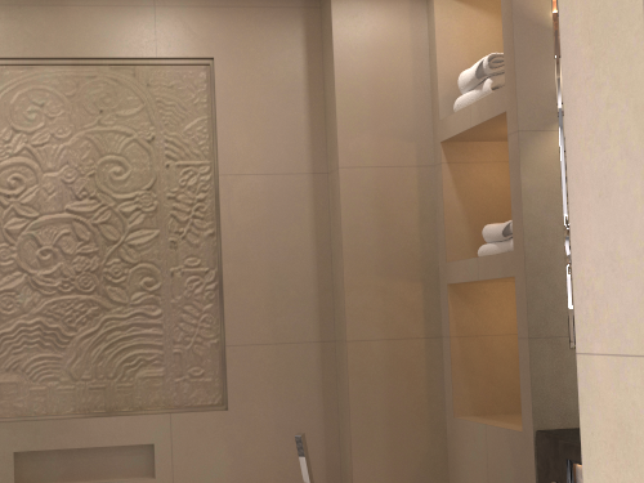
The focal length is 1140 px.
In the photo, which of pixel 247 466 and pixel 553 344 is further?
pixel 247 466

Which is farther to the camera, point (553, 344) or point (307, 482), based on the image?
point (307, 482)

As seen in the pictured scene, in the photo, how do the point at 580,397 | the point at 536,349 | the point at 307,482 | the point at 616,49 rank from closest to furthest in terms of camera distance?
the point at 616,49 → the point at 580,397 → the point at 536,349 → the point at 307,482

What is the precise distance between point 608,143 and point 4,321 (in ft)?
10.2

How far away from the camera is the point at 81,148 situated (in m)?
4.19

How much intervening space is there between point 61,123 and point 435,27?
1.43 meters

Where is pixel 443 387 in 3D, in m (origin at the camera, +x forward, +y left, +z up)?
(4.27, -0.45, -0.54)

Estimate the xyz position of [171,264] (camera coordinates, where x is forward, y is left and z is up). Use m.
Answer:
(4.24, 0.56, -0.09)

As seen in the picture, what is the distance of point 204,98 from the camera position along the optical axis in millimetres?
4318

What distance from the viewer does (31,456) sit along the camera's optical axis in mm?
4070

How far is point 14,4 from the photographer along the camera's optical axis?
4146 mm

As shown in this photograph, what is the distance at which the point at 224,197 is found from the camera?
168 inches

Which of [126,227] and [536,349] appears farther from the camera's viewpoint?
[126,227]

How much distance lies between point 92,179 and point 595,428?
3.06 m

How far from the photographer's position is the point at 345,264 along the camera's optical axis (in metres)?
4.22

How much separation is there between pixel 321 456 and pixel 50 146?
1.54 m

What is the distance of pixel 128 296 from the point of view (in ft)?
13.8

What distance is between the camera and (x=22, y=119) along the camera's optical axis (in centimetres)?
415

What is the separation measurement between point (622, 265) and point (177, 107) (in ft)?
10.2

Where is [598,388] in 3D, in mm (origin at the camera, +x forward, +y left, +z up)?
(1406, -333, -178)

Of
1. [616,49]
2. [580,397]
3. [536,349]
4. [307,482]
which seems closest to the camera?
[616,49]

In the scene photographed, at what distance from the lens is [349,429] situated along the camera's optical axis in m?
4.18

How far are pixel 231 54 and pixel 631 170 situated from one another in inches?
124
